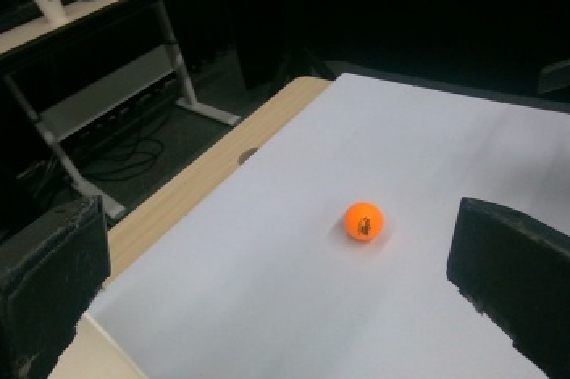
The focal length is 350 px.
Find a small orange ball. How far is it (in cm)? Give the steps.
Pixel: (364, 220)
Endpoints: (344, 221), (383, 221)
Span in pixels = 383 - 344 = 39 px
True span ≈ 3.9 cm
Depth = focal length × true span / span in pixels = 350 × 3.9 / 39 = 35.0 cm
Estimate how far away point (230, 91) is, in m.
2.09
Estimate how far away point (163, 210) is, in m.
0.51
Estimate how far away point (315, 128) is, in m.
0.54
